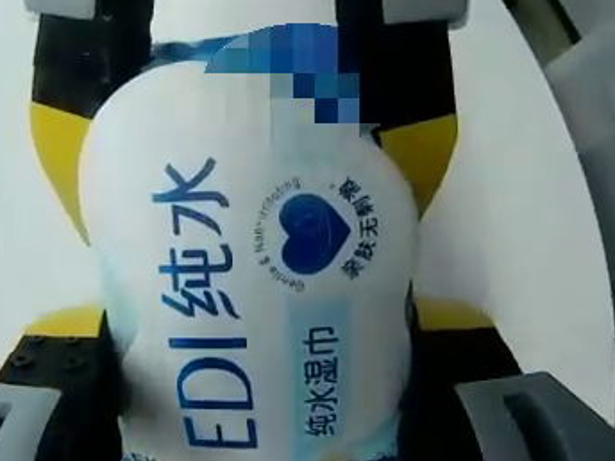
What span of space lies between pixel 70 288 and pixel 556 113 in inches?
15.26

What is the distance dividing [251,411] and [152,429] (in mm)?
25

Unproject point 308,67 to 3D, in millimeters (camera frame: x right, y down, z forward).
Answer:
(1, -33, 72)

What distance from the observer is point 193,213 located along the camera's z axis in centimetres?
7.2

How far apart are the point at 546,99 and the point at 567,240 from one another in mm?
117

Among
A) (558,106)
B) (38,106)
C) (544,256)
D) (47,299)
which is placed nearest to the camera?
(38,106)

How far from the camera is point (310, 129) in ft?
0.243

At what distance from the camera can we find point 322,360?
7.6cm

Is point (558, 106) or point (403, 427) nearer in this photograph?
point (403, 427)

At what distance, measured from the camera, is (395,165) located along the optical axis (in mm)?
82

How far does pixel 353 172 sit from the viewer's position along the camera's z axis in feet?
0.250

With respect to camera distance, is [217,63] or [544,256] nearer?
[217,63]

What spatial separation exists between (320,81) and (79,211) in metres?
0.070

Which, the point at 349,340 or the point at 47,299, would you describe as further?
the point at 47,299

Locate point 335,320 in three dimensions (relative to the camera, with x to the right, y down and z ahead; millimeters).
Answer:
(6, 19, 76)

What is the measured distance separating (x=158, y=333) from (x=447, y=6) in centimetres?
9.2

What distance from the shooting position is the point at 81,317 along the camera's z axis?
8.5 centimetres

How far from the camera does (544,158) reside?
0.253 m

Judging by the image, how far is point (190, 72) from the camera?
0.231 feet

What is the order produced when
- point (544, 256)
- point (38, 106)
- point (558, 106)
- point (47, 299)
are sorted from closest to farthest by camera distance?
1. point (38, 106)
2. point (47, 299)
3. point (544, 256)
4. point (558, 106)

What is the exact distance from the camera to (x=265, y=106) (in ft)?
0.237

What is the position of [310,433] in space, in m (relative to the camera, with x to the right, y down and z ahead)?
(0.002, 0.046, 0.077)

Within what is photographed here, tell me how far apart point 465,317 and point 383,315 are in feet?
0.109
